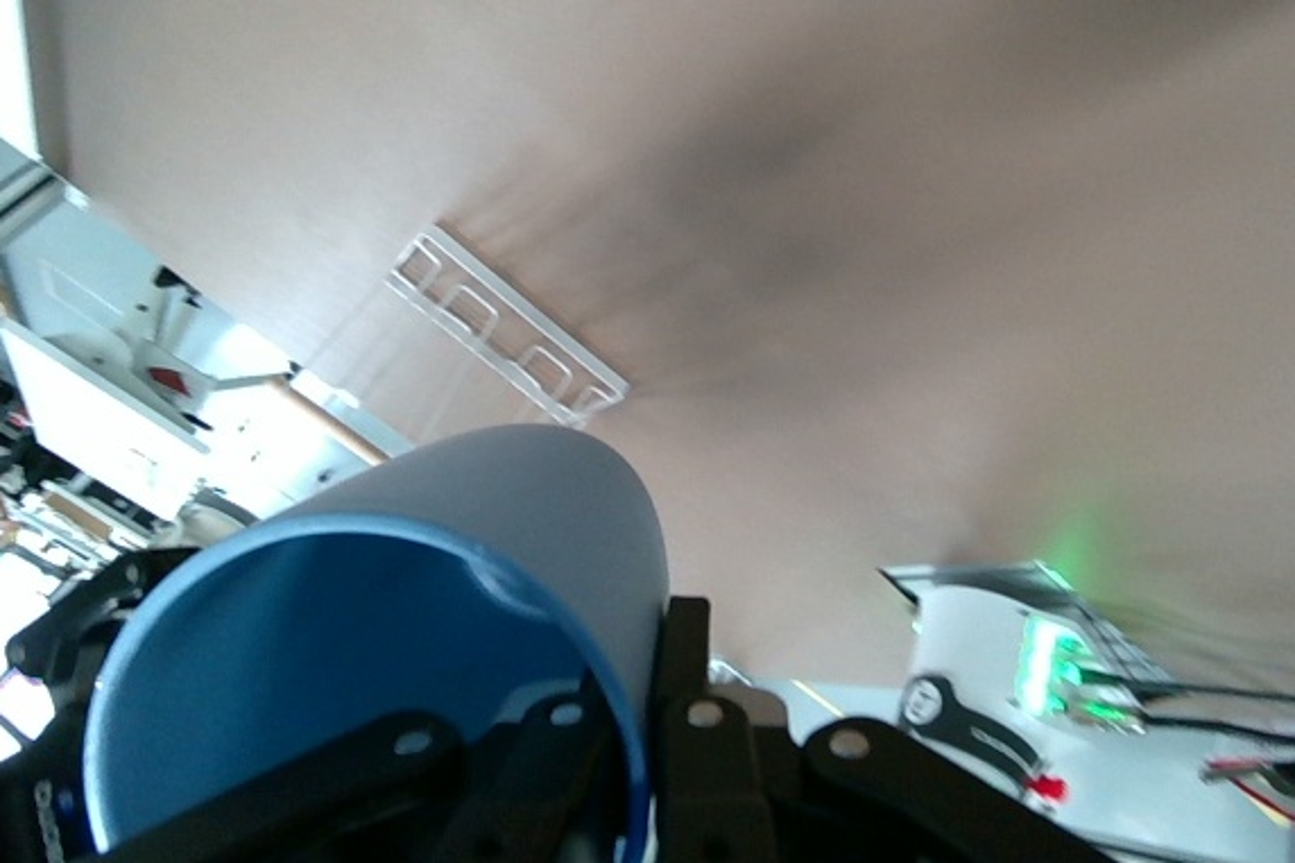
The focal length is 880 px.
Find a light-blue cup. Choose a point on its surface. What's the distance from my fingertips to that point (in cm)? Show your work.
Where the fingertips would meet: at (663, 648), depth ≈ 16.4 cm
Light-blue cup: at (320, 592), depth ≈ 17.2 cm
Ahead = object depth − fingertip depth = 17.2 − 16.4 = 0.8 cm
Right of the fingertips ≈ -6.8 cm
Down from the fingertips ≈ -0.8 cm
Straight-line distance = √(ahead² + right² + down²) = √(0.8² + (-6.8)² + (-0.8)²) = 6.9 cm
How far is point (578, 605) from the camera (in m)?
0.12
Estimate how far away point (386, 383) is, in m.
1.08
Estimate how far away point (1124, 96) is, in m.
0.39
